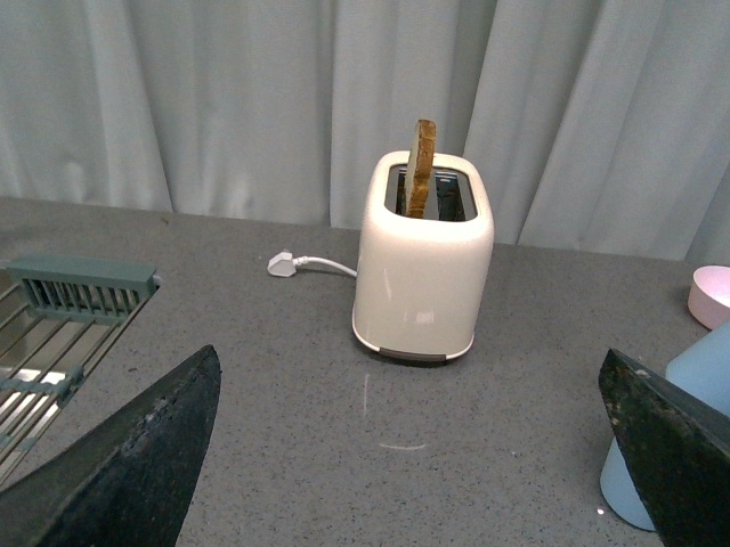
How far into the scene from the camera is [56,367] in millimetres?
535

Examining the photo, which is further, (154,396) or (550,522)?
(550,522)

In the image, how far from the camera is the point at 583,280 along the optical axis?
0.66 metres

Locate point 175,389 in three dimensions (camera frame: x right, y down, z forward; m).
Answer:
(-0.034, 0.020, 0.081)

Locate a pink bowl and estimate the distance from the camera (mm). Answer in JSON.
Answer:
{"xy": [714, 294], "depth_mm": 610}

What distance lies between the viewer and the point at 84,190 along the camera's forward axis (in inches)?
30.42

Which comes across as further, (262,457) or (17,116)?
(17,116)

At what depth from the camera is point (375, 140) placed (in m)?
0.67

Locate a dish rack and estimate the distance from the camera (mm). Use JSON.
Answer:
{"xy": [57, 318], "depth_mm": 611}

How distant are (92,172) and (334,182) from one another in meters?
0.41

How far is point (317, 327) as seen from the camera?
53.9 centimetres

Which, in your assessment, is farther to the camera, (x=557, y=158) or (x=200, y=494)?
(x=557, y=158)

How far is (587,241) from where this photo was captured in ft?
2.35

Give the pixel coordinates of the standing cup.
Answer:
(629, 489)

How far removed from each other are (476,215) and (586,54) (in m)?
0.30

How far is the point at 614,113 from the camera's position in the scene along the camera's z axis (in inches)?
23.53

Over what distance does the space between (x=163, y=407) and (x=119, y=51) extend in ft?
2.35

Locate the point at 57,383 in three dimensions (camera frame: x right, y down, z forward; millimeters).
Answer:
(-327, 111, 481)

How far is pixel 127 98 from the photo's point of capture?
0.66m

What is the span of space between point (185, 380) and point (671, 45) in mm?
704
